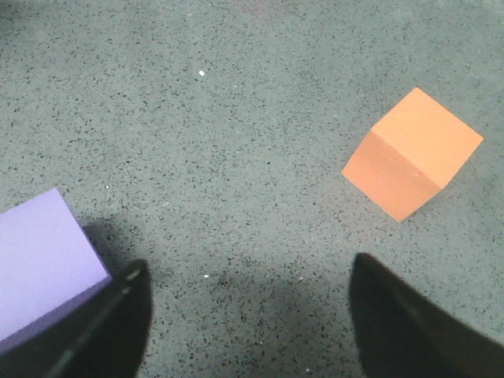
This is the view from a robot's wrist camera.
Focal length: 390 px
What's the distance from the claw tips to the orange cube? Distance is 186 mm.
